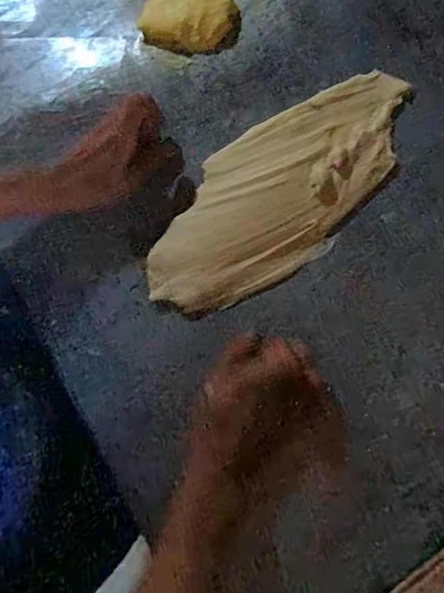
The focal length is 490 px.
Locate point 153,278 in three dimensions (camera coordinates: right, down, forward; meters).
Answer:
(-0.066, -0.027, 0.481)

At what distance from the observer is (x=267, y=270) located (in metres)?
0.484

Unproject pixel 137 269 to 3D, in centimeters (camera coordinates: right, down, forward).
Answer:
(-8.4, -3.7, 49.5)

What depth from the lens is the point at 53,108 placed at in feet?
1.575

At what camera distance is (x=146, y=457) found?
1.587 ft

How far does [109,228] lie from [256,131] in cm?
17.7

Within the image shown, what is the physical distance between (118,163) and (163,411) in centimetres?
23.2

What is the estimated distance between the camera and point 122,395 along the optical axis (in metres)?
0.491

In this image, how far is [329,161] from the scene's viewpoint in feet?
1.514

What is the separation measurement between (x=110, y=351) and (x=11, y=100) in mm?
280

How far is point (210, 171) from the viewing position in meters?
0.470

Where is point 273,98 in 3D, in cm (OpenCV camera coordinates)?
(5.6, -21.5, 48.2)

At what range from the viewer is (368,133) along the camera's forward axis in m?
0.465

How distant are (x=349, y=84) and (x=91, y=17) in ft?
0.976

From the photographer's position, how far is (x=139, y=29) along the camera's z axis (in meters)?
0.468

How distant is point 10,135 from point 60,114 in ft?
0.185

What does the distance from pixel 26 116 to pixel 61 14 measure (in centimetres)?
12.7

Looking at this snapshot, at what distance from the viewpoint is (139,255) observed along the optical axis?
0.493 metres
